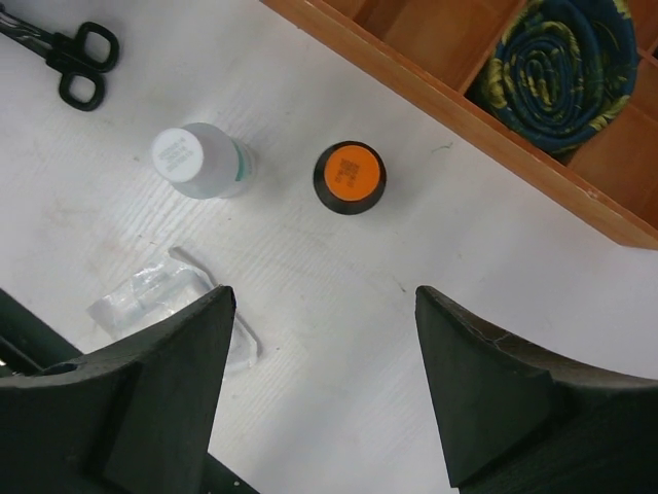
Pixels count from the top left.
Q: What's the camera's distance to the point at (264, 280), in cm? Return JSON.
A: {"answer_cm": 31.2}
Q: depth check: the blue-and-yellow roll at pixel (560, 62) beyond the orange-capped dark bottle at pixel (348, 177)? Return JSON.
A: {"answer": true}
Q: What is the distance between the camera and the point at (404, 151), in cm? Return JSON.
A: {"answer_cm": 30.1}
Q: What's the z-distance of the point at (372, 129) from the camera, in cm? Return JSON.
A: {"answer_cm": 30.0}
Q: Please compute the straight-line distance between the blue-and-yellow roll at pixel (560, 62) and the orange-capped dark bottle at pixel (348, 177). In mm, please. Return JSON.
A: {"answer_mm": 167}
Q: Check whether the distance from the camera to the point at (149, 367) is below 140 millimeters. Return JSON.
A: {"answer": true}
